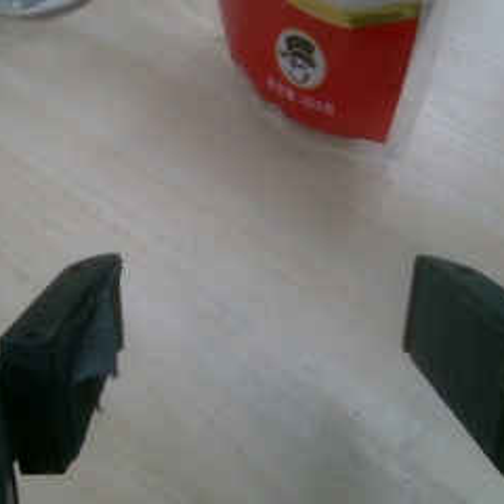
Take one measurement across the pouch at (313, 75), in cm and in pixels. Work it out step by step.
True size ≈ 7.2 cm
Endpoints: (248, 75), (429, 75)
Apparent size = 429 − 248 = 181 px
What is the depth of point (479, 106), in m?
0.205
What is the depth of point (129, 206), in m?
0.182
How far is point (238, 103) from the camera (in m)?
0.211
